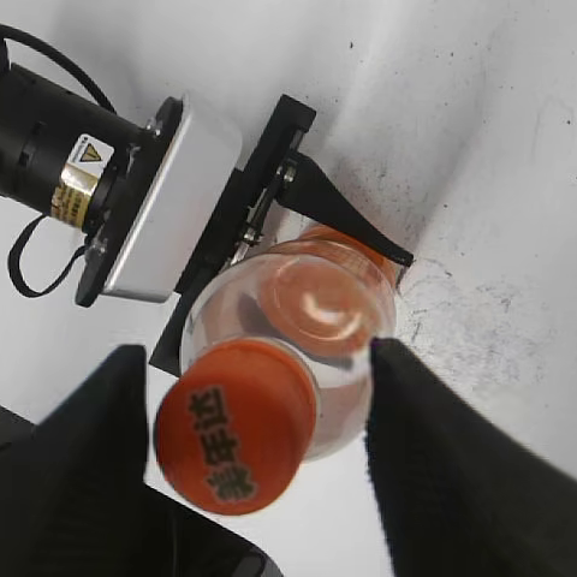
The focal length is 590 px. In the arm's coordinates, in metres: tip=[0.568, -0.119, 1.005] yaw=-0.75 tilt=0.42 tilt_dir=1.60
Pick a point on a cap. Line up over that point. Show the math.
Cap: at (235, 422)
Going straight down, the gripper lands at: (258, 390)
Gap right in the image ≈ 0.003 m
Gap up in the image ≈ 0.003 m
Image right, in the arm's axes = (cos(yaw), sin(yaw)) = (cos(-0.75), sin(-0.75)) = (0.732, -0.682)
Image up, in the arm's axes = (-sin(yaw), cos(yaw)) = (0.682, 0.732)
Move = gap right × image right + gap up × image up = 0.003 × (0.732, -0.682) + 0.003 × (0.682, 0.732) = (0.004, 0.000) m
Target = tip + move = (0.568, -0.119) + (0.004, 0.000) = (0.572, -0.119) m
Distance to move = √(0.004² + 0.000²) = 0.004 m
Lined up before moving (within 0.02 m)? 0.004 < 0.02, so yes
